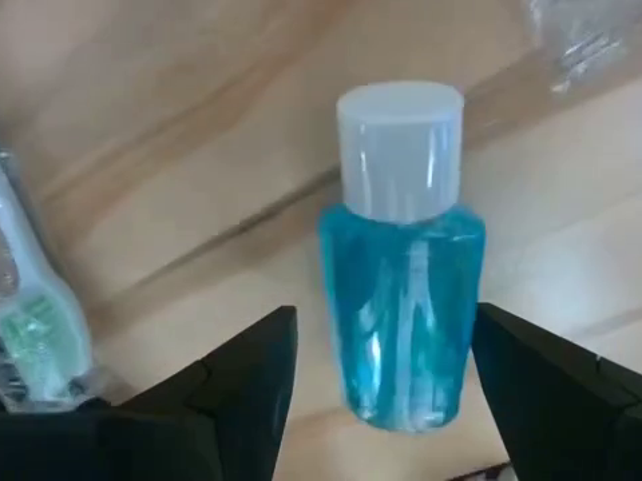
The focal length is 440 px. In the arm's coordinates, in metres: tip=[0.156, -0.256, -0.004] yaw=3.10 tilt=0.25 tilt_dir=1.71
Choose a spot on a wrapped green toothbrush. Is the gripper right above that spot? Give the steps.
Wrapped green toothbrush: at (12, 301)
Going straight down, the gripper lands at: (389, 320)
Error right in the image ≈ -0.094 m
Error up in the image ≈ 0.005 m
Image right, in the arm's axes = (cos(yaw), sin(yaw)) = (cos(3.10), sin(3.10)) = (-0.999, 0.042)
Image up, in the arm's axes = (-sin(yaw), cos(yaw)) = (-0.042, -0.999)
Move = error right × image right + error up × image up = -0.094 × (-0.999, 0.042) + 0.005 × (-0.042, -0.999) = (0.094, -0.009) m
Goal = tip + move = (0.156, -0.256) + (0.094, -0.009) = (0.250, -0.265) m
Distance to move = √(0.094² + (-0.009)²) = 0.094 m
Lined up (within 0.02 m)? 0.094 ≥ 0.02, so no
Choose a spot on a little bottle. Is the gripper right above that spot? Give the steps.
Little bottle: at (403, 261)
Going straight down, the gripper lands at: (389, 320)
Error right in the image ≈ 0.001 m
Error up in the image ≈ 0.027 m
Image right, in the arm's axes = (cos(yaw), sin(yaw)) = (cos(3.10), sin(3.10)) = (-0.999, 0.042)
Image up, in the arm's axes = (-sin(yaw), cos(yaw)) = (-0.042, -0.999)
Move = error right × image right + error up × image up = 0.001 × (-0.999, 0.042) + 0.027 × (-0.042, -0.999) = (-0.002, -0.027) m
Goal = tip + move = (0.156, -0.256) + (-0.002, -0.027) = (0.154, -0.283) m
Distance to move = √((-0.002)² + (-0.027)²) = 0.027 m
Lined up (within 0.02 m)? 0.027 ≥ 0.02, so no
